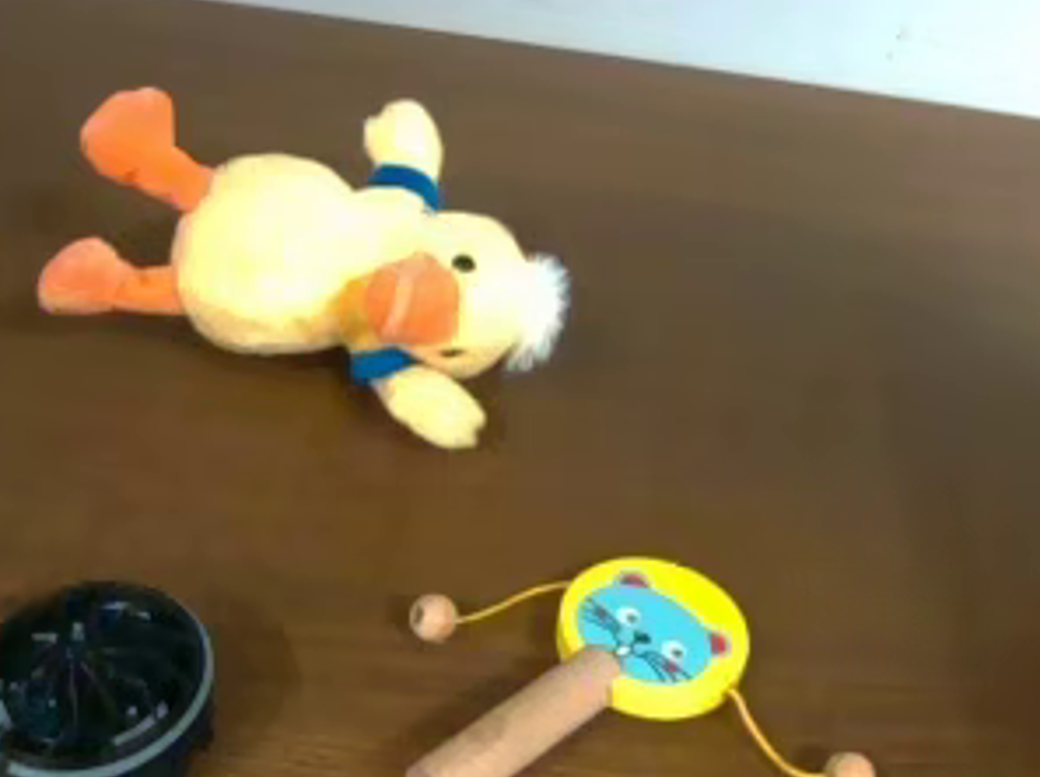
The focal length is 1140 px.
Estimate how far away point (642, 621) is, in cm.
29.3
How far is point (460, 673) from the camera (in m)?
0.28
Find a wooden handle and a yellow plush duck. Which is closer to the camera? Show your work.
Wooden handle: pixel (488, 750), depth ≈ 25.1 cm
Yellow plush duck: pixel (320, 267), depth ≈ 33.7 cm
Comparison: 25.1 < 33.7
Answer: wooden handle
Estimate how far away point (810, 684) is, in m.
0.30
